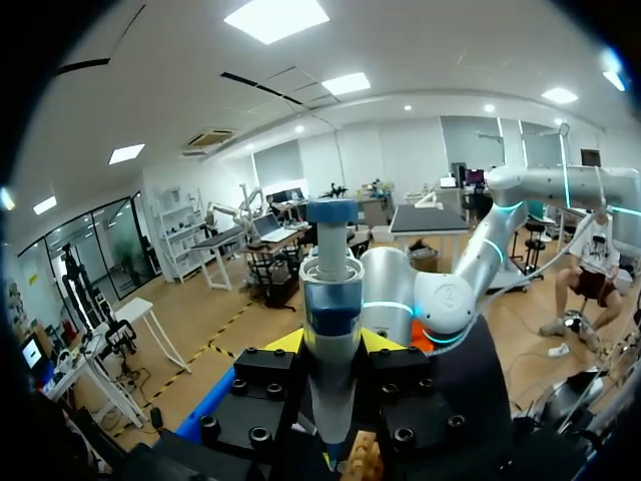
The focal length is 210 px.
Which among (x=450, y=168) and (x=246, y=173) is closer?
(x=450, y=168)

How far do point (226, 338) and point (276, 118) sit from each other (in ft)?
12.193

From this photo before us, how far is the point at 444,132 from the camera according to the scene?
155.26 inches

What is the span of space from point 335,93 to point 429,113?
254.9 cm

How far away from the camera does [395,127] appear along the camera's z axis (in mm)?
4229

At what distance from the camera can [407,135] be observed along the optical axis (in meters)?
4.217

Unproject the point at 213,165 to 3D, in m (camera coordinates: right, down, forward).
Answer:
(-3.079, -2.247, 4.706)

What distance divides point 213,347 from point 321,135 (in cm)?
516.9

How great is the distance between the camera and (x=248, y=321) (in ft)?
7.036

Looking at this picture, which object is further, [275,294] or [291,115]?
[291,115]

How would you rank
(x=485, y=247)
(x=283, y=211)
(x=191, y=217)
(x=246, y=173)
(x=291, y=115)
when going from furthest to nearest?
(x=246, y=173), (x=283, y=211), (x=191, y=217), (x=291, y=115), (x=485, y=247)

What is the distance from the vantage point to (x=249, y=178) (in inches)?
233.16

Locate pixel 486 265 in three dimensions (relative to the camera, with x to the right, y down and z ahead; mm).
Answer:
(327, 30, 358)

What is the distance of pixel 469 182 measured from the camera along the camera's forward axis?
394.9 cm

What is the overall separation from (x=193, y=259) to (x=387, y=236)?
4007mm

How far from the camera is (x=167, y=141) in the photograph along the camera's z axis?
7.938ft

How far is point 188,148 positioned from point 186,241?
78.06 inches

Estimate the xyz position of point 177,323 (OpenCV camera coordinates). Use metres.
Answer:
(-2.046, 0.975, 2.198)

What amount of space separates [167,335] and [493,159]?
7.096m

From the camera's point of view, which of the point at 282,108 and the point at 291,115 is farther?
the point at 291,115

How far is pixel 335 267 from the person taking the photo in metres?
0.096

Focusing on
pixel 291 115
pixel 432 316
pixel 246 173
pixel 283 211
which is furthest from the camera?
pixel 246 173

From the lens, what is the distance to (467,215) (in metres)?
3.996
